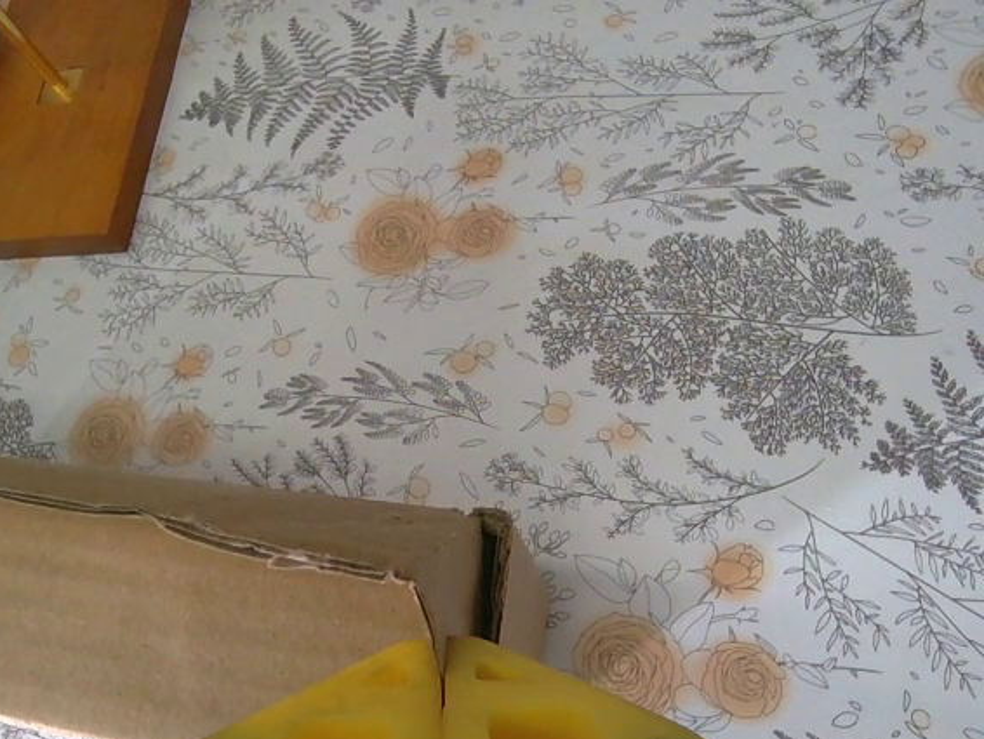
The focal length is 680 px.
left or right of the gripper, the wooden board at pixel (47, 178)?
Left
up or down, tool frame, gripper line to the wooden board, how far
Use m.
Up: 0.03m
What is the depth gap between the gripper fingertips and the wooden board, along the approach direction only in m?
About 0.33m
